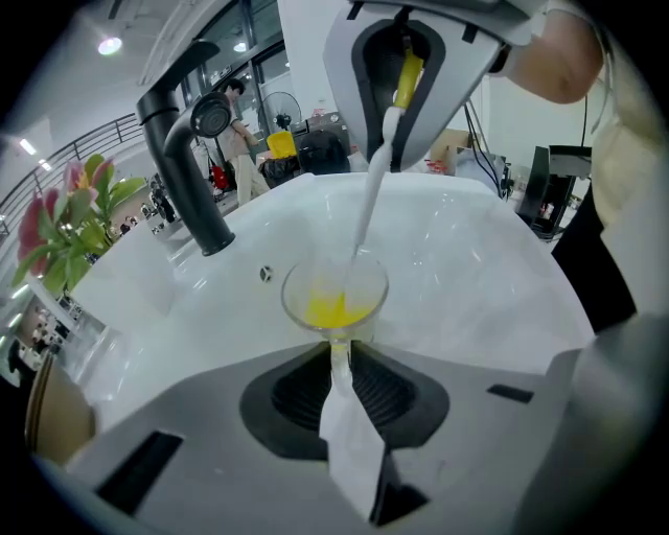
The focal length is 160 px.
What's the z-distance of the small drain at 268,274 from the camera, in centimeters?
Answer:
15.5 cm or so.
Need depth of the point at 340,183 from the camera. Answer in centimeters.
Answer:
28.9 cm, roughly.
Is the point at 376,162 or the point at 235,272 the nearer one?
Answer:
The nearer one is the point at 376,162.
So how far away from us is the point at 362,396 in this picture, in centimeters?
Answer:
That's 8.2 cm.
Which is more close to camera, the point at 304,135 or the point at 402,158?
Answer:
Closer: the point at 402,158
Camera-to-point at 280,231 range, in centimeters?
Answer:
Roughly 18.8 cm.
